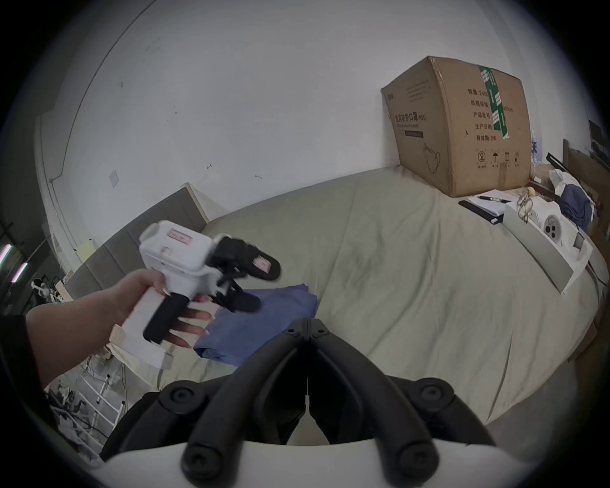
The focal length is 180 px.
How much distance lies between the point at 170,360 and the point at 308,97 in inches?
51.89

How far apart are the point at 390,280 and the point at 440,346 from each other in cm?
16.2

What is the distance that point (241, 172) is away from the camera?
1.14 m

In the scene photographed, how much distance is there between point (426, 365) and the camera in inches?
6.95

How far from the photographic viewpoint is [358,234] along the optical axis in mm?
493

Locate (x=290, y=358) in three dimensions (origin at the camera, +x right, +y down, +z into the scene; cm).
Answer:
(-0.6, 5.3, 7.3)

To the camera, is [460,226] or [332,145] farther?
[332,145]

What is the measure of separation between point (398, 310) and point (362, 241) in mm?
224

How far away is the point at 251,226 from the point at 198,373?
26.55 inches

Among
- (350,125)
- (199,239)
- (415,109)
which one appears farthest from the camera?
(350,125)

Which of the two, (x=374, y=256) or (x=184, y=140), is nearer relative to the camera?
(x=374, y=256)

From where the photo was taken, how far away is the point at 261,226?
2.602ft

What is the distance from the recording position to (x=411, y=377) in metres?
0.17

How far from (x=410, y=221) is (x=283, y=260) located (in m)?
0.38

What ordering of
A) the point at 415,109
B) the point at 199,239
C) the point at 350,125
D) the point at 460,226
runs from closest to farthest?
the point at 199,239 → the point at 460,226 → the point at 415,109 → the point at 350,125

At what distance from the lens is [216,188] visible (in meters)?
1.23

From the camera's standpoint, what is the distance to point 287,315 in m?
0.32

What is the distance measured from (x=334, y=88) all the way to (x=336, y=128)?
25.8 centimetres

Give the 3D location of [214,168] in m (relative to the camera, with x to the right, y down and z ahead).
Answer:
(-0.656, -0.552, 1.137)

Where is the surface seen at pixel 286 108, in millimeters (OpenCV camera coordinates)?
(-110, -818, 886)

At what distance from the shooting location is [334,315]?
1.011ft

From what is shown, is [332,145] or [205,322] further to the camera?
[332,145]

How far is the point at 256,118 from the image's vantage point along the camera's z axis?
928 millimetres
